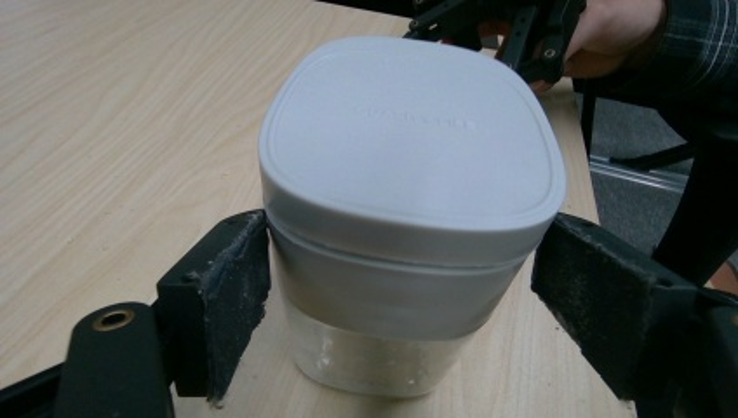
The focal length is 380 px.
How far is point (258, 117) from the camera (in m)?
0.284
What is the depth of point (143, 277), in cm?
19.0
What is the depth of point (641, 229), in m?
1.062
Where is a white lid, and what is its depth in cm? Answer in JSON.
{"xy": [409, 143], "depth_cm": 8.1}
